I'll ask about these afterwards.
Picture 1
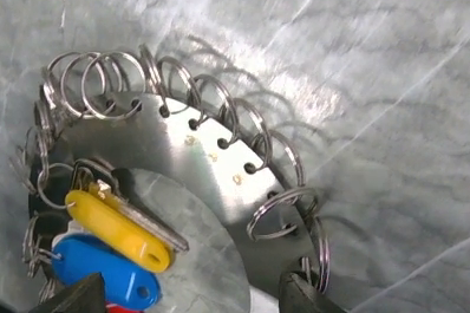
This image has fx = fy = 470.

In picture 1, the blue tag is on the left.
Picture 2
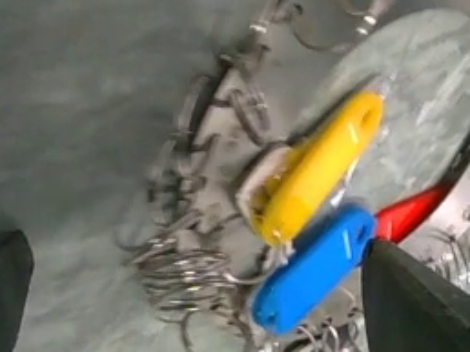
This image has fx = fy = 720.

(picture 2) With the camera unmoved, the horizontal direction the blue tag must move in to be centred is left.
